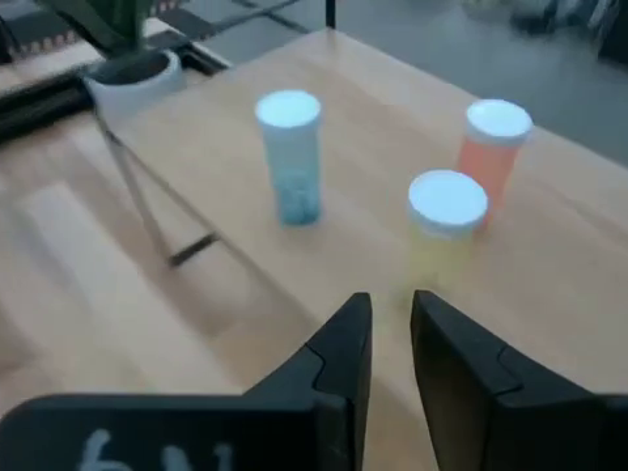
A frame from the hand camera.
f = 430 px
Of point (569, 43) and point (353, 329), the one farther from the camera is point (569, 43).
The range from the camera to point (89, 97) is 0.57 meters.
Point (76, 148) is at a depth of 0.52 meters.
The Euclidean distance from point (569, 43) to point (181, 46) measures 2.26 meters.
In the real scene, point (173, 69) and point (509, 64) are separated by 1.98 meters, point to point.
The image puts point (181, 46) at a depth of 0.62 meters.
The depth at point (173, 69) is 0.48 meters.
